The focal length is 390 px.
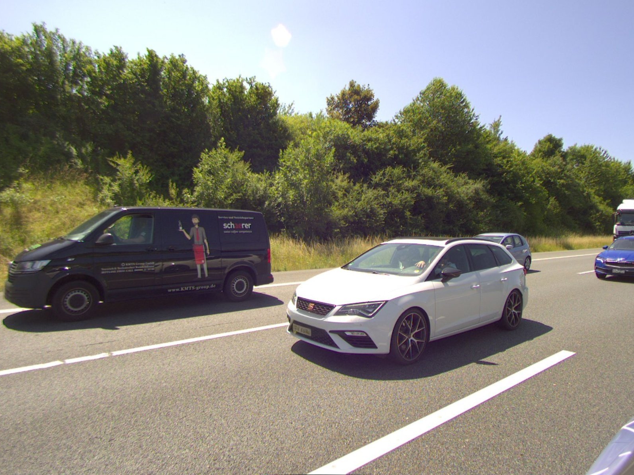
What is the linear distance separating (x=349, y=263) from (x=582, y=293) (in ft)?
24.2

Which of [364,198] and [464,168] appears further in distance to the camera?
[464,168]

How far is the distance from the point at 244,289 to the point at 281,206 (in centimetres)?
1366

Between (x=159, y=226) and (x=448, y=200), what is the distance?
2463 centimetres

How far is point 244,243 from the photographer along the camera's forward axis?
27.6 feet

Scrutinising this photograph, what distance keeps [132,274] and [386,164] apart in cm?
2531

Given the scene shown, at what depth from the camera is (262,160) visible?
1014 inches

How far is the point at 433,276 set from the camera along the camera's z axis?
4941 millimetres

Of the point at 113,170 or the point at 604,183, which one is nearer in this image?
the point at 113,170

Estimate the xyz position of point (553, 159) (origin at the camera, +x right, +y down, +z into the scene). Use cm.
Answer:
(3050, -965, 5034)

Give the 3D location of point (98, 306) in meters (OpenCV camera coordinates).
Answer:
(-3.69, 1.12, 6.68)

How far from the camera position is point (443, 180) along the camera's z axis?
94.6 ft

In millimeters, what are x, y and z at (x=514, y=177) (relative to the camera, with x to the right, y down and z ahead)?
(18654, -5481, 36943)

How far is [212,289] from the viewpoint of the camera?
8076mm

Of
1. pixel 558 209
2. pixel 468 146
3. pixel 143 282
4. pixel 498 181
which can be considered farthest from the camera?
pixel 558 209

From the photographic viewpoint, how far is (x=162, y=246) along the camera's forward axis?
735 cm

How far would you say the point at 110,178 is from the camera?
1813 centimetres

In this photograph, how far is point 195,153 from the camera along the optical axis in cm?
2375

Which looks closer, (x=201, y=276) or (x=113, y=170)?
(x=201, y=276)

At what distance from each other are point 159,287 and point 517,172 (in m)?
38.6

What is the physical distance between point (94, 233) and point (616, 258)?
1491cm

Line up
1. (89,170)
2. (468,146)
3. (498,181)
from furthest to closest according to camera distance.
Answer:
(498,181) → (468,146) → (89,170)

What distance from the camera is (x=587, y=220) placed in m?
51.1
